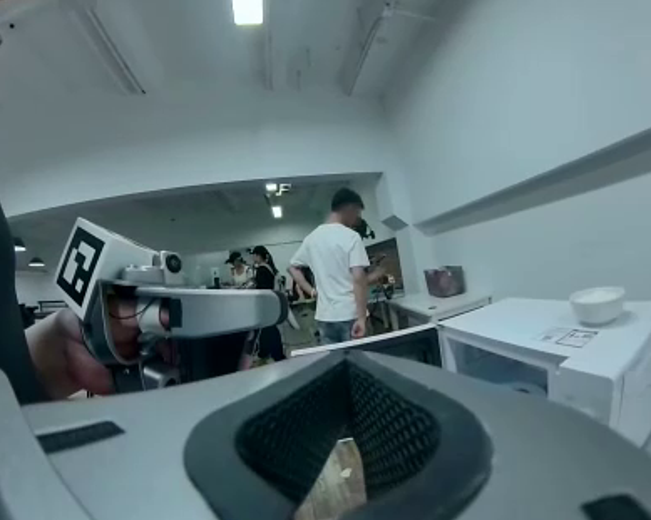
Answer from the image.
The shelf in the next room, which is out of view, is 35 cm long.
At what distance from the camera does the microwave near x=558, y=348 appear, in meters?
0.28 meters.

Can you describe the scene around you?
I'm in a room with pale walls and ceiling lights, with a white bowl on top of a white boxy appliance to the right. A person in a white T-shirt stands facing away, and other people are further back. On the left, a hand is near a device with a black-and-white marker on a white cube.

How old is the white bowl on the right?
I can't tell the bowl's age from a photo.

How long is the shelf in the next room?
35 cm

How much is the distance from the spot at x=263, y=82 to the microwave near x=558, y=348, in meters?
3.29 meters.

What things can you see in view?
A bowl, a white appliance, a bin, people, a marker cube, a hand and ceiling lights.

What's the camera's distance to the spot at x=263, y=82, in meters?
2.49 meters.

